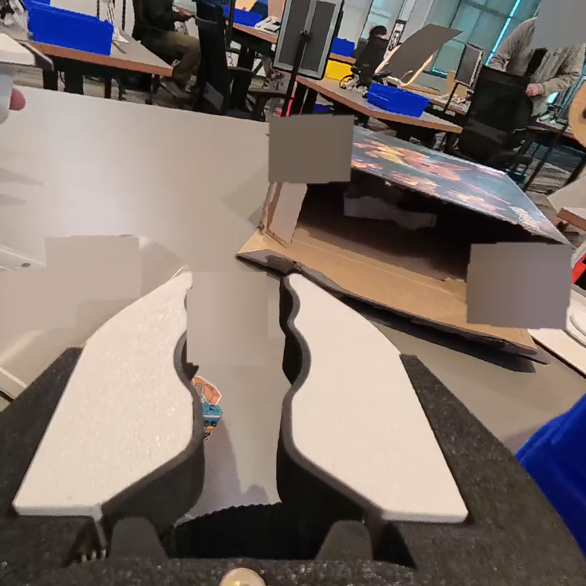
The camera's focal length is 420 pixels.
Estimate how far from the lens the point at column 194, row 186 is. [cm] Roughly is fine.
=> roughly 47 centimetres
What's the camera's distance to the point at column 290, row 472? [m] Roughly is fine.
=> roughly 0.07 metres
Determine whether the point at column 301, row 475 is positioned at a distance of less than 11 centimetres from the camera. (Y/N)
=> Y
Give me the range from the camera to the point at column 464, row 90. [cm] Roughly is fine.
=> roughly 439 centimetres
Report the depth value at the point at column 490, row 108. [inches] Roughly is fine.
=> roughly 142 inches
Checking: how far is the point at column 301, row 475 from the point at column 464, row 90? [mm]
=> roughly 5017 millimetres
